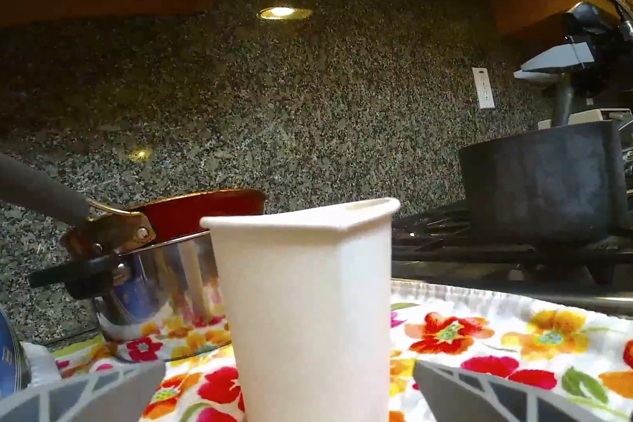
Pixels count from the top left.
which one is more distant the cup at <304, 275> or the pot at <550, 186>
I think the pot.
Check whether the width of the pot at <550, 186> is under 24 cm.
yep
